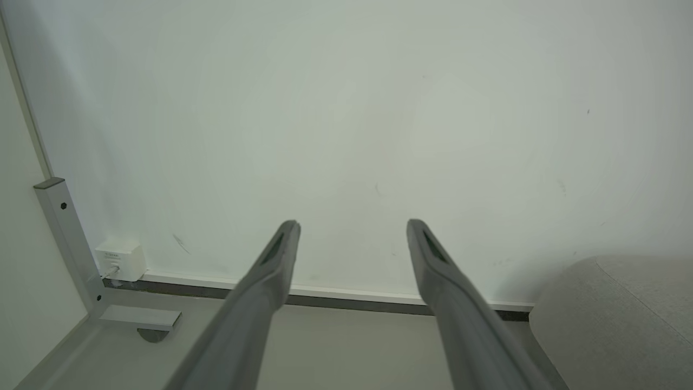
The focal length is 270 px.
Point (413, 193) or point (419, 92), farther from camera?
point (413, 193)
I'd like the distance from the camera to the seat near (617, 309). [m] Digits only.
0.445
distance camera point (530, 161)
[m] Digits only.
0.571
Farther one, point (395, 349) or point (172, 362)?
point (395, 349)
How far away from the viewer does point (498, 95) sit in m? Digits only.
0.511
